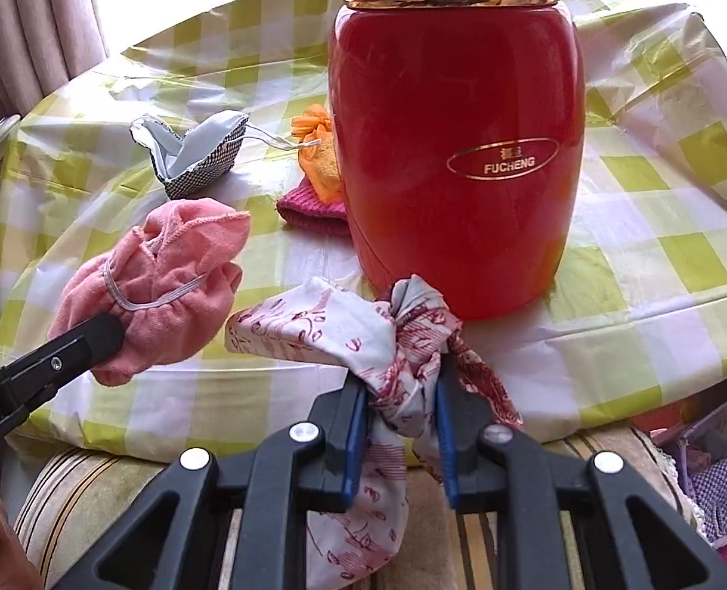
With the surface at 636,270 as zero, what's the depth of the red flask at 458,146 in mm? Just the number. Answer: -83
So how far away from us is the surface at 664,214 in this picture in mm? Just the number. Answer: 224
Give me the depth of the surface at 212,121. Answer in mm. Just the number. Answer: 319
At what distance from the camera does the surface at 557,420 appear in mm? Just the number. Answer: 164
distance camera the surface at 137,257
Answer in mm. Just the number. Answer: 146
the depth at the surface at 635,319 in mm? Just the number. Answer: 183
